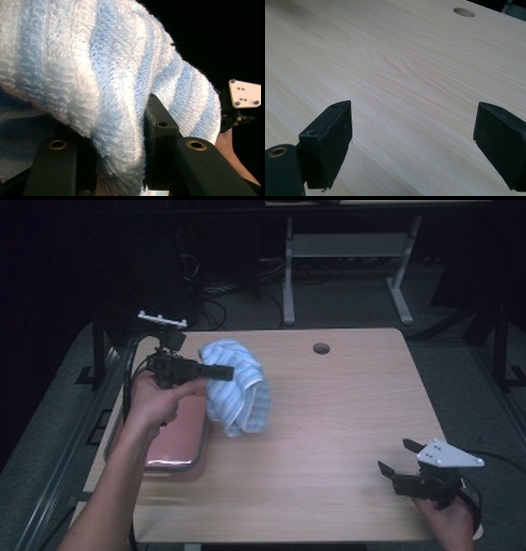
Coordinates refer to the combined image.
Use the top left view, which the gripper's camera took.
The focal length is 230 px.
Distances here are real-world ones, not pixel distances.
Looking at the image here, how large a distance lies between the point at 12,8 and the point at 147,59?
0.171 feet

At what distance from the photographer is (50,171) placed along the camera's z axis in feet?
0.194

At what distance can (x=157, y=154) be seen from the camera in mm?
82

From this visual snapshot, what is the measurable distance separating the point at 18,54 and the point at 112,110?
34 millimetres

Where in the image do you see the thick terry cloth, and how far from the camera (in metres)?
(43, 55), 0.066 metres

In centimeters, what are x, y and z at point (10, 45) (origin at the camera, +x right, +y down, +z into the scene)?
(-3.6, -1.6, 6.5)

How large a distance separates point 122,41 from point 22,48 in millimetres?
35

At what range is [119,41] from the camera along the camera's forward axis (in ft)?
0.271

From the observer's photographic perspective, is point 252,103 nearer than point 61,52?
No

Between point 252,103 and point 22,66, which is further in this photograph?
point 252,103

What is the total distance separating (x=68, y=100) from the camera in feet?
0.229

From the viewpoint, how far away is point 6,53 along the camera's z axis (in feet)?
0.212

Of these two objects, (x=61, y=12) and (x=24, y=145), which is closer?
(x=61, y=12)

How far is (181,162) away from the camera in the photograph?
73mm

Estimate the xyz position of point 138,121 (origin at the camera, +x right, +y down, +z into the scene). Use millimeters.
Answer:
(2, 8, 85)

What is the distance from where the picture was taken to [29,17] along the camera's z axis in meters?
0.067

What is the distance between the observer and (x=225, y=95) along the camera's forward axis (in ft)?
1.500
